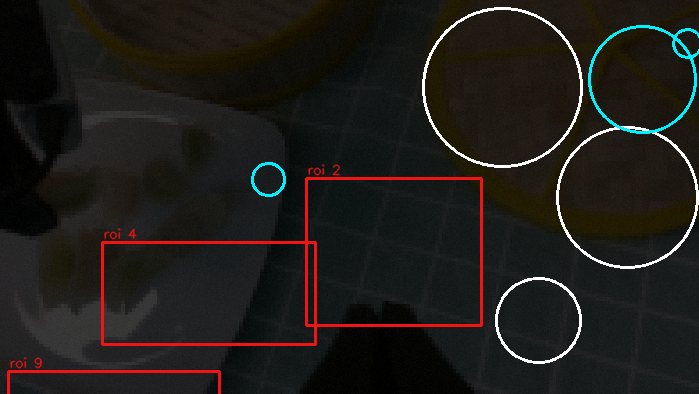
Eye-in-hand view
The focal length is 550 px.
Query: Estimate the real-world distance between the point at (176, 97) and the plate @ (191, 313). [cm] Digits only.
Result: 17.5
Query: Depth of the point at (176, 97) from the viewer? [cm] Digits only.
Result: 45.1
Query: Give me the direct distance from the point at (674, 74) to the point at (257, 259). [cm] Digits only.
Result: 32.5
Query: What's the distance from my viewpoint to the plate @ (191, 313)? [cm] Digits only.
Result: 41.1
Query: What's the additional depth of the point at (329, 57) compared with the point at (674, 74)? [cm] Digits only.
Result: 6.1
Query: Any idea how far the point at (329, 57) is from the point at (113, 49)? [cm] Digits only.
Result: 16.4
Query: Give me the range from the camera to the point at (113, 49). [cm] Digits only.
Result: 42.4
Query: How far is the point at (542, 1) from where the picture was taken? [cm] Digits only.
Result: 42.5
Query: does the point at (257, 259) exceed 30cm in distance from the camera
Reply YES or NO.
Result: YES
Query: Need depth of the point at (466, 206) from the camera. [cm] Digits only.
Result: 40.7
